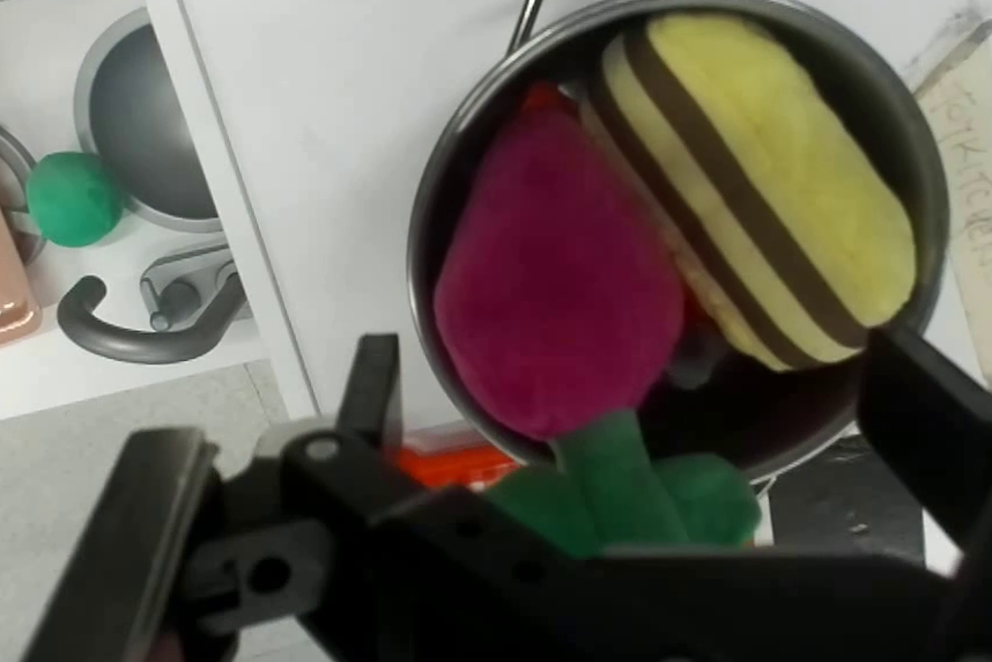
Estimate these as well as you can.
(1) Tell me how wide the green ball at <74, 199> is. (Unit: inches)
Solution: Roughly 2.3 inches
